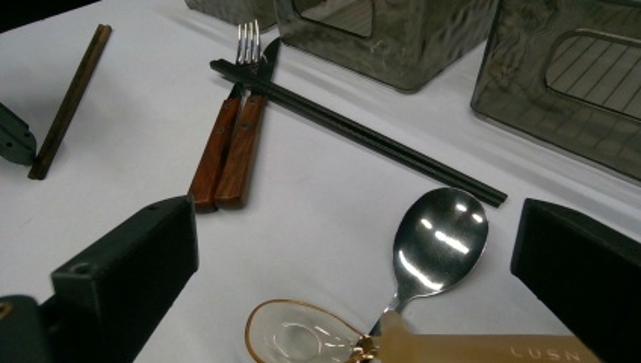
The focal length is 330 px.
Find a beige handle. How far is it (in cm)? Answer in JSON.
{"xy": [470, 348], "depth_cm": 11.1}
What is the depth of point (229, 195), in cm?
17.2
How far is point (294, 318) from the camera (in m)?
0.138
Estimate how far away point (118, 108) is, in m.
0.269
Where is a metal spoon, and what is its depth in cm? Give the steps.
Location: (442, 239)
Edge pixels: (433, 294), (447, 188)
Apparent span = sqrt((447 - 433)^2 + (294 - 188)^2) = 107 px
Physical span: about 4.7 cm
Depth = focal length * physical span / apparent span = 330 * 4.7 / 107 = 14.5 cm
